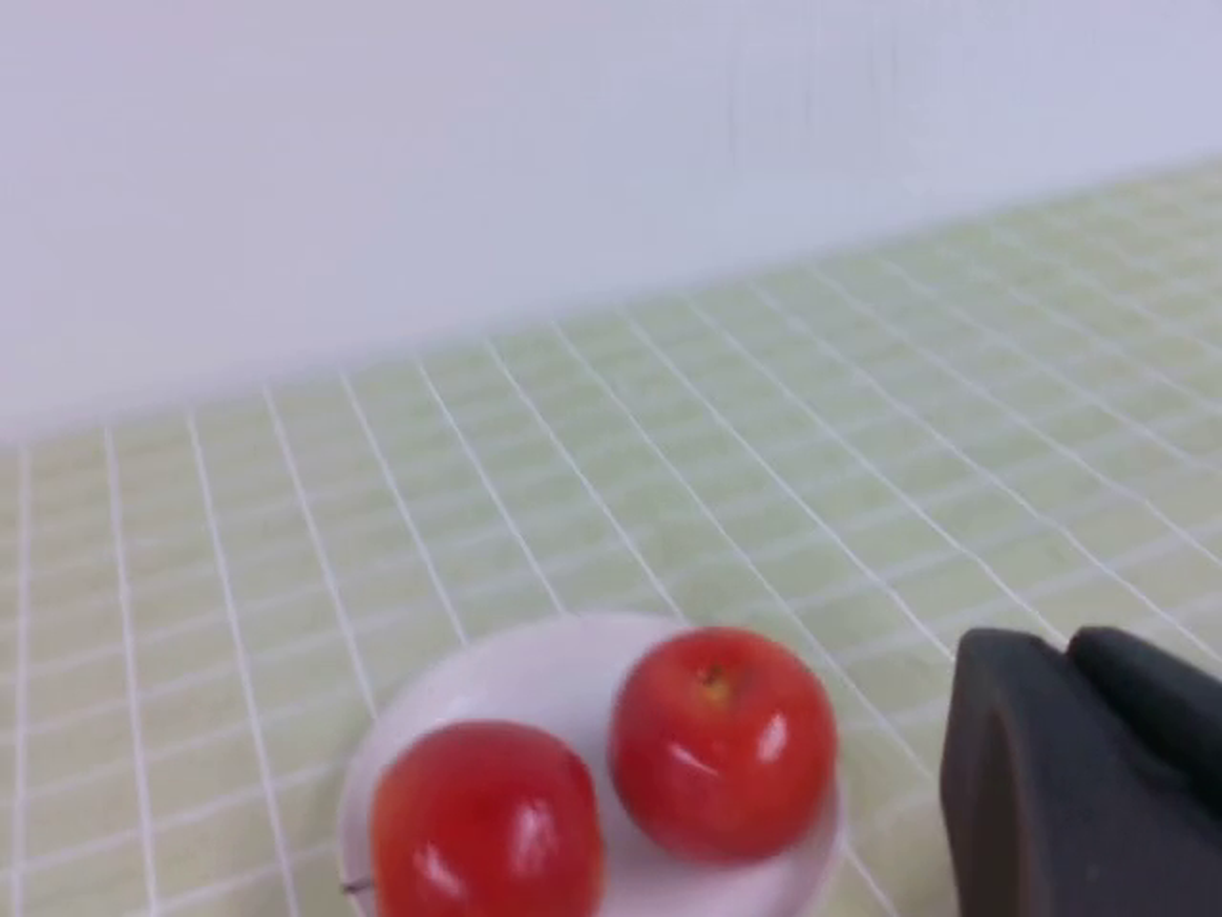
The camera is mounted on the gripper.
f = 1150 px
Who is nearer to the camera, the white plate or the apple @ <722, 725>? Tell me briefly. The apple is nearer the lens.
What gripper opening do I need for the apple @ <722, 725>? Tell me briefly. That'd be about 0.077 metres.
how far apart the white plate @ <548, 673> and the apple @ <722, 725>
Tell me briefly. I'd say 0.135 metres.
